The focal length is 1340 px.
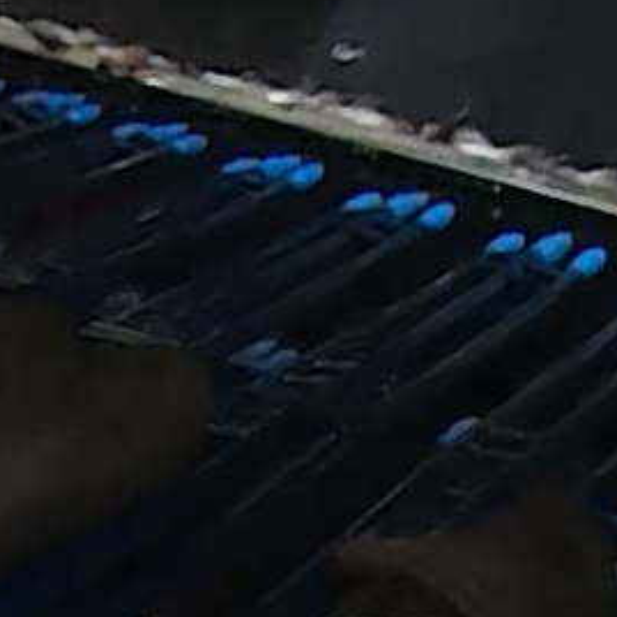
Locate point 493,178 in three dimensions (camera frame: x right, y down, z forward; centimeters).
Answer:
(15.2, -10.6, 111.4)

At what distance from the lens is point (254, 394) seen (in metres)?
0.842

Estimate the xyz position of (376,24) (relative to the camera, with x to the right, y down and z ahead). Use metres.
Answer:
(0.032, -0.136, 0.660)

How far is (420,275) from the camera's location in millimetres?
1078

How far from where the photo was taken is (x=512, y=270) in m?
1.024

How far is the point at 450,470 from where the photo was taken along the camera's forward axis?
791 millimetres

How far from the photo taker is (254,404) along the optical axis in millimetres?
840

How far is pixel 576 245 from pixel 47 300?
1.328 feet

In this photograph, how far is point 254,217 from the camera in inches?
42.13

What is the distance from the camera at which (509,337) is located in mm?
949

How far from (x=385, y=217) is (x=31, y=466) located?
515 millimetres

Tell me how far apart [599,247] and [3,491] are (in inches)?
21.36

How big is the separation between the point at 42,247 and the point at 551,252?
0.408 metres

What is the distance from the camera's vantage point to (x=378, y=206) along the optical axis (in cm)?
112.0

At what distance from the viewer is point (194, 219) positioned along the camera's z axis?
3.557 ft

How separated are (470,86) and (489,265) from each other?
0.273 metres

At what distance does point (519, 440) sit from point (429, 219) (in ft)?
1.084

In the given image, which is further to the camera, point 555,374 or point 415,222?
point 415,222

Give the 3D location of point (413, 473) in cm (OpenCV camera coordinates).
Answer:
(6.2, 9.7, 78.8)
